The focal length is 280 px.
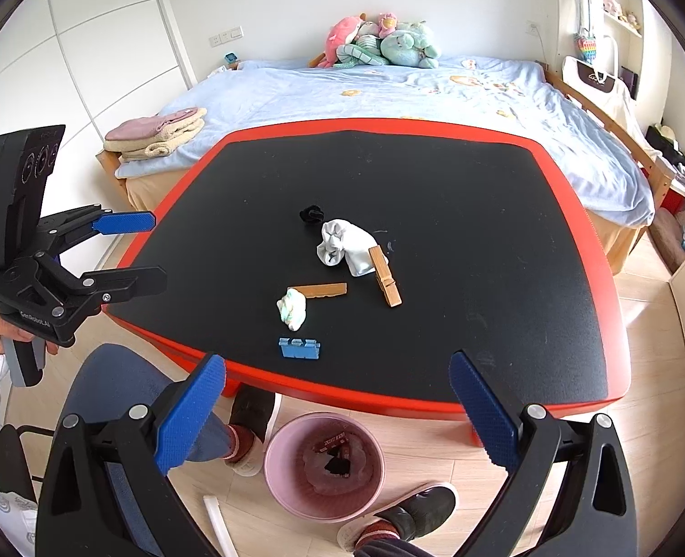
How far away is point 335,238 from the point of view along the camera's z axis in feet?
0.894

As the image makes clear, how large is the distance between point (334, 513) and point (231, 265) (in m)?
0.444

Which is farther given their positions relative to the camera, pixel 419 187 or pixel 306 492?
pixel 306 492

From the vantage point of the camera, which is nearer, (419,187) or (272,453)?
(419,187)

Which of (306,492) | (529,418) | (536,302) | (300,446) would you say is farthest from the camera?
(300,446)

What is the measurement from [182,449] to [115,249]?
166.1 centimetres

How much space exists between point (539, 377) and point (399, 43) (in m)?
1.349

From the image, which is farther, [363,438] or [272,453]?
[363,438]

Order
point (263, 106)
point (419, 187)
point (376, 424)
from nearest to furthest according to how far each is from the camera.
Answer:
point (419, 187)
point (376, 424)
point (263, 106)

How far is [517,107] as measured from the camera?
2.286 feet

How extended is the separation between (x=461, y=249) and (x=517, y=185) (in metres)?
0.179

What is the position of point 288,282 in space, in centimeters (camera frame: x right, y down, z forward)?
(-5.7, 0.4, 29.2)

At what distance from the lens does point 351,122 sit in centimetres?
51.1

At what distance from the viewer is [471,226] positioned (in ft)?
0.999

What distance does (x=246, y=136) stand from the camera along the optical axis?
1.801 feet

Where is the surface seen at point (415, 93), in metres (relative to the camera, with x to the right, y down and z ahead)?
(0.251, -0.623, 0.770)

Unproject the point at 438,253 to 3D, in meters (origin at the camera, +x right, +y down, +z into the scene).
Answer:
(0.103, -0.027, 0.288)

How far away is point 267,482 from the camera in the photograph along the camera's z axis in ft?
1.226

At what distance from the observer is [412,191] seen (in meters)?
0.354

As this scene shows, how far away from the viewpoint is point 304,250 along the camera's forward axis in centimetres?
31.6

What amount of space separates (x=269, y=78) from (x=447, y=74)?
0.831 m

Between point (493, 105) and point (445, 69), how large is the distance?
0.515 metres

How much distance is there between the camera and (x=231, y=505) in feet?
1.635
